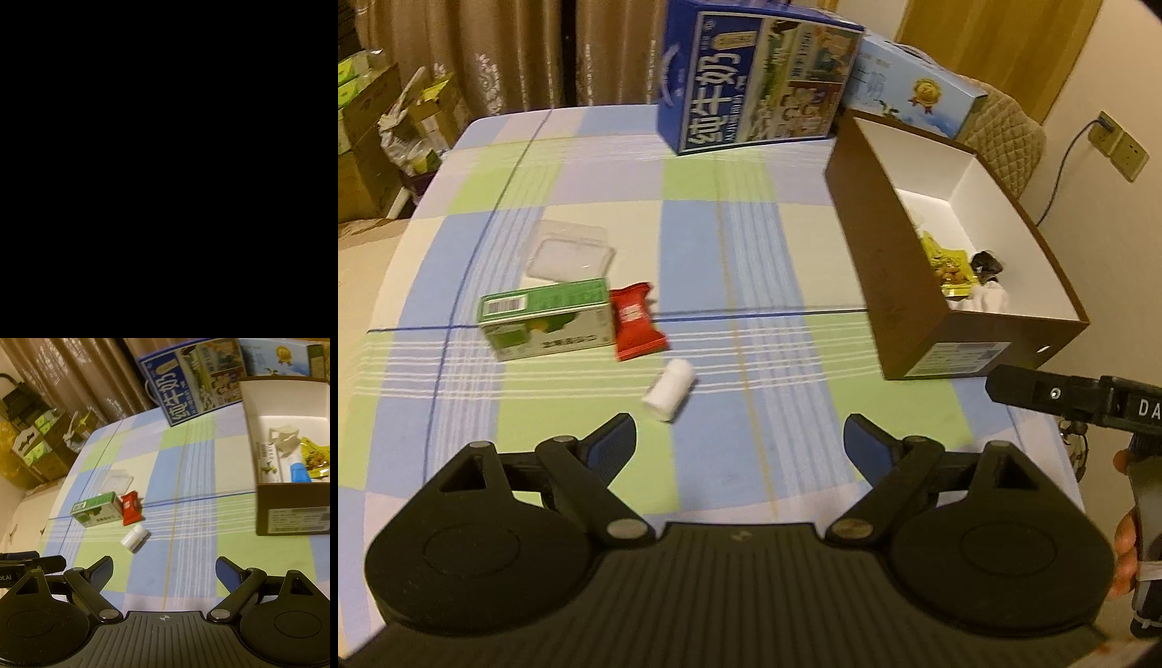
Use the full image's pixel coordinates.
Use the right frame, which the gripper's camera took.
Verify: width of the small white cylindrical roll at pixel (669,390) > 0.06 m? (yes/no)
no
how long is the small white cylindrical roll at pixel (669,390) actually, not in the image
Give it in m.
0.05 m
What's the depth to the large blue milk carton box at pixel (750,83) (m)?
0.45 m
